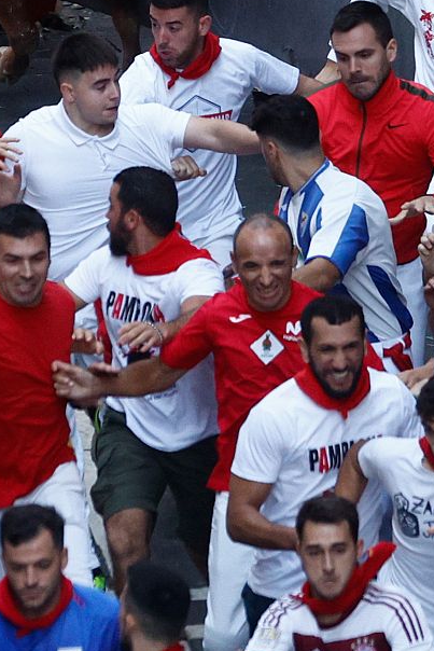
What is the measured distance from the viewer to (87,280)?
17744 millimetres

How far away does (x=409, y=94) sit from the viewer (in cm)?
2031

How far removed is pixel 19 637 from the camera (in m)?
13.1

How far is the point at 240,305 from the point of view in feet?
54.1

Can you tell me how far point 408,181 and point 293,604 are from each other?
6.59 metres

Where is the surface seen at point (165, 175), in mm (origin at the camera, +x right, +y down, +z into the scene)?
(-196, -570, 17355)

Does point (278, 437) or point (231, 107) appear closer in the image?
point (278, 437)

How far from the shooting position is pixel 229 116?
2172cm

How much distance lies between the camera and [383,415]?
15.8 m

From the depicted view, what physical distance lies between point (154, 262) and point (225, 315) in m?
1.08

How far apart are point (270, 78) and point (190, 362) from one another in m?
5.12

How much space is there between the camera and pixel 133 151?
63.7ft

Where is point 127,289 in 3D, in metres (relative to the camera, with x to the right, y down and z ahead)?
(-0.34, -0.14, 17.61)

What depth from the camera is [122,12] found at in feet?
97.9

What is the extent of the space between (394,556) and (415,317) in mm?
4604

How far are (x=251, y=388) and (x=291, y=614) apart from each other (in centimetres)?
296

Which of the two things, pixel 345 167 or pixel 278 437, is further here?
pixel 345 167

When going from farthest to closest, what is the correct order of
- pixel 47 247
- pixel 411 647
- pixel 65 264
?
pixel 65 264, pixel 47 247, pixel 411 647

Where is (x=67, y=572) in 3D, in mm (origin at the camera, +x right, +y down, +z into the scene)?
(-506, 836, 15476)

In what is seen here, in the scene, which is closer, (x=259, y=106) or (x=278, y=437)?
(x=278, y=437)

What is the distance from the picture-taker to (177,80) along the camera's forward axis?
847 inches

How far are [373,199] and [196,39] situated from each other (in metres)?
3.33

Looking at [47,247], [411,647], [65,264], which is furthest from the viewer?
[65,264]
